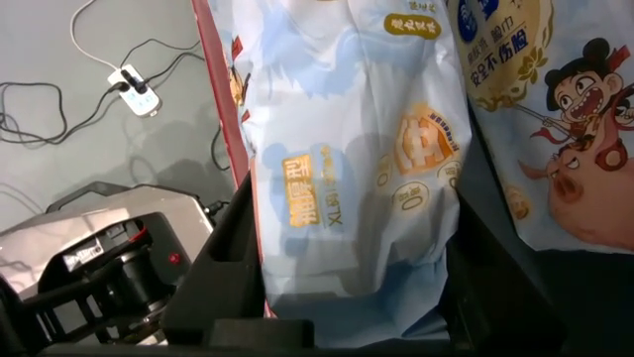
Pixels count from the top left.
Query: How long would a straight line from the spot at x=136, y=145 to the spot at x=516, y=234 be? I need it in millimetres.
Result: Just about 1242mm.
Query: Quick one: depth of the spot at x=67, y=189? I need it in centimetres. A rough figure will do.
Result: The depth is 112cm.
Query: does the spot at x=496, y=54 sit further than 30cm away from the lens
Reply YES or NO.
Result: NO
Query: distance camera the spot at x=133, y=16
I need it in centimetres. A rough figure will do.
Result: It's about 123cm away.
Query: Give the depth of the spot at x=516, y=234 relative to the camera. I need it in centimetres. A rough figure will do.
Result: Depth: 20cm.
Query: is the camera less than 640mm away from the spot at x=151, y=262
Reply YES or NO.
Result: NO
